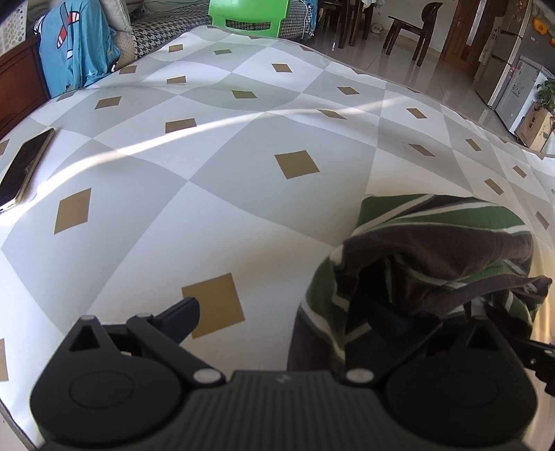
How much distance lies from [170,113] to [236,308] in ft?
1.030

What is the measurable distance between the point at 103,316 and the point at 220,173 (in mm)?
179

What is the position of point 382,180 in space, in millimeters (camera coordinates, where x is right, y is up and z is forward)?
(122, 73, 296)

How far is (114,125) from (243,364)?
0.345 metres

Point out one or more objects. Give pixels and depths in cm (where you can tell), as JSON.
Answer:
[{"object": "blue garment", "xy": [72, 45]}, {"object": "green plastic chair", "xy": [248, 15]}, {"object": "shirt", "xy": [433, 243], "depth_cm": 12.8}, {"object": "phone", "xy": [24, 166]}]

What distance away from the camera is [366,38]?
7.247ft

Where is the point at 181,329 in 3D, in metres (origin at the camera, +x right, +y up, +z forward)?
(-0.050, -0.044, 0.114)

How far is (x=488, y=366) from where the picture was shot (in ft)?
0.162

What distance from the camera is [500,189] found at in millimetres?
359

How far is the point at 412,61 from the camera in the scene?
6.652 ft

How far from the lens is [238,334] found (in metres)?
0.180

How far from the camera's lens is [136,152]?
0.254m

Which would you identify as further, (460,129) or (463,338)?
(460,129)

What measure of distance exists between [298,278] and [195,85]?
1.484 ft

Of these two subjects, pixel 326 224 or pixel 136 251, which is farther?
pixel 326 224

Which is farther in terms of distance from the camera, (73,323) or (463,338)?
(73,323)

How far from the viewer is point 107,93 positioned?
1.106 feet

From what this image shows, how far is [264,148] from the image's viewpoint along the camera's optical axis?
0.300m
